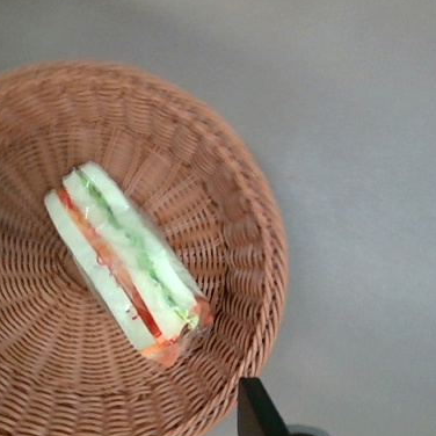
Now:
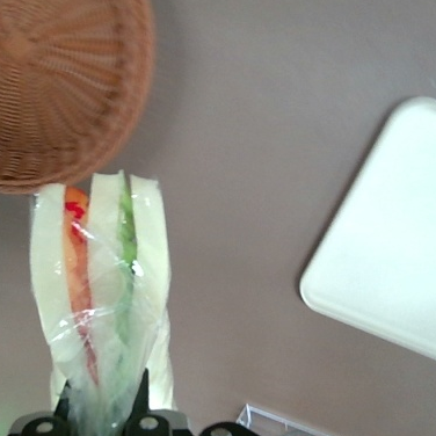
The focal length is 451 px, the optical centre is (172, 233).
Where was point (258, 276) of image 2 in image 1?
out of view
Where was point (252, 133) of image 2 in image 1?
[381, 378]
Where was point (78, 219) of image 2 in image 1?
moved
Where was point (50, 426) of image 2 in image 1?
on the gripper
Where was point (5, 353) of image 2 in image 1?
out of view
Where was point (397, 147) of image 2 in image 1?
out of view
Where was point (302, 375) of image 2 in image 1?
out of view
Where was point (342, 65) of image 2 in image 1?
out of view
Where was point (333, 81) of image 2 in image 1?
out of view
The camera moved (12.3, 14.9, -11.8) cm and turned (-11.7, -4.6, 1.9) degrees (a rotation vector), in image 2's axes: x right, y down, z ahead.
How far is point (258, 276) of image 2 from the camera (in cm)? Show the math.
In image 1: out of view, so can't triangulate
Depth by eye ≈ 55.6 cm
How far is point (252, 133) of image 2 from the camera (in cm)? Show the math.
In image 1: (381, 378)
Lens distortion: small
Corrected for the turn = (381, 378) rotated by (11.7, 4.6, -1.9) degrees = (420, 278)
Shift in x = 420 - 252 = 168 px
Pixels from centre = 420 - 172 = 248 px
Depth = (focal length · move right - pixels from centre · move ahead) / shift = (451 · 12.3 - 248 · (-11.8)) / 168 = (5547.3 - (-2926.4)) / 168 = 8473.7 / 168 = 50.4 cm
